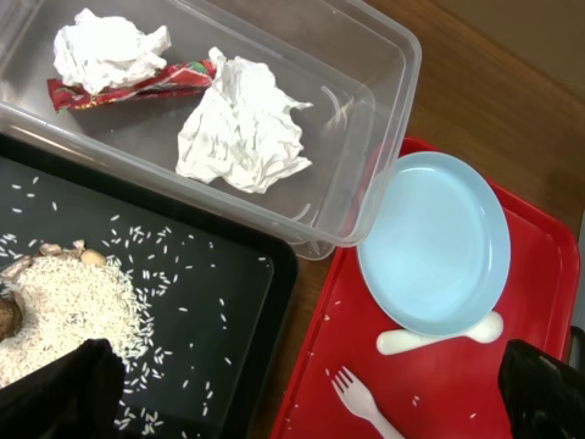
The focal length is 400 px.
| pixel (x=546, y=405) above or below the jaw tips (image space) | below |
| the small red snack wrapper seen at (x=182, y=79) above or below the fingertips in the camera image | above |
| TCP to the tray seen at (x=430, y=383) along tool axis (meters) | 0.211 |
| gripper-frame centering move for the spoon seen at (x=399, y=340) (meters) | right by 0.085; down by 0.199 |
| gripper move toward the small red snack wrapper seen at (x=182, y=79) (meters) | left by 0.106; up by 0.034; forward by 0.271 |
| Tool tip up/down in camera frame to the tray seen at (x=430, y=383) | down |
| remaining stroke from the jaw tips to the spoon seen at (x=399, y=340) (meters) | 0.220 |
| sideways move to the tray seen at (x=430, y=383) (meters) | right by 0.120 |
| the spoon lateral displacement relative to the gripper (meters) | right by 0.085 |
